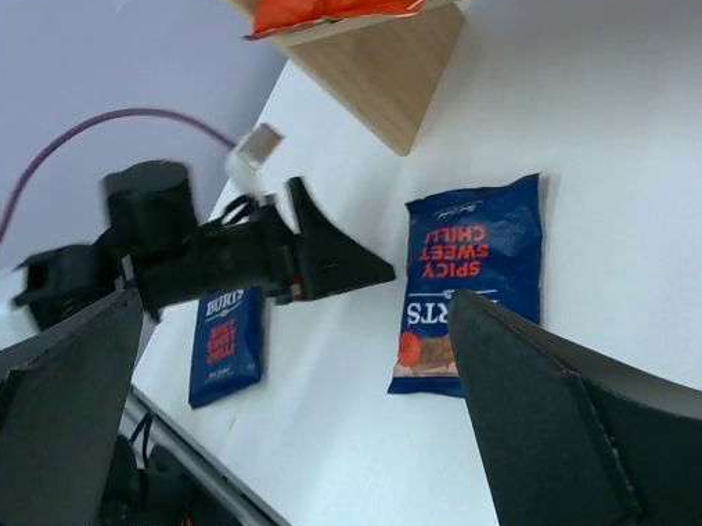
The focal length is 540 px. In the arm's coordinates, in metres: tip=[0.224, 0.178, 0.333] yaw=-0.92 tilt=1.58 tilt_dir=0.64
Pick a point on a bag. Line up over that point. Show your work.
Bag: at (477, 237)
Going straight down, the gripper lands at: (655, 510)
Gap right in the picture ≈ -0.048 m
Gap up in the picture ≈ 0.223 m
Picture right, in the arm's axes = (cos(yaw), sin(yaw)) = (cos(-0.92), sin(-0.92)) = (0.606, -0.796)
Picture up, in the arm's axes = (-sin(yaw), cos(yaw)) = (0.796, 0.606)
Move = gap right * picture right + gap up * picture up = -0.048 * (0.606, -0.796) + 0.223 * (0.796, 0.606) = (0.148, 0.173) m
New position = tip + move = (0.224, 0.178) + (0.148, 0.173) = (0.372, 0.351) m
Length of the move = sqrt(0.148^2 + 0.173^2) = 0.228 m
Lined up before the move (within 0.02 m)? 0.228 >= 0.02, so no
